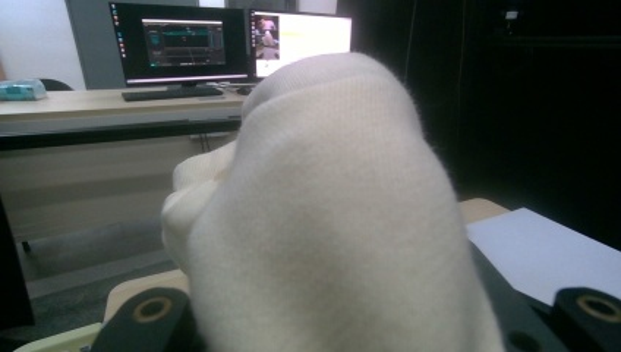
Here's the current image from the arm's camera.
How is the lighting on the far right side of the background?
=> Very dark, almost black
The cloth @ 330,220 is how far from the spot at pixel 484,47? Tell me briefly.
=> That's roughly 1551mm.
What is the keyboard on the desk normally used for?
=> Typing on a computer
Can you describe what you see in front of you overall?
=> A cream-coloured, soft fabric-covered object fills the middle of the view, close to the camera, with dark gripper parts at the bottom corners. Behind it is a light desk with two lit monitors and a keyboard, and a white sheet lies on the right. The far right of the background is very dark.
What distance separates the cloth @ 330,220 from the camera? Tell me briefly.
=> It's roughly 61mm from the lens.
Now find how far the spot at pixel 167,33 is from the spot at pixel 88,250. Tell me briefly.
=> About 1060mm.
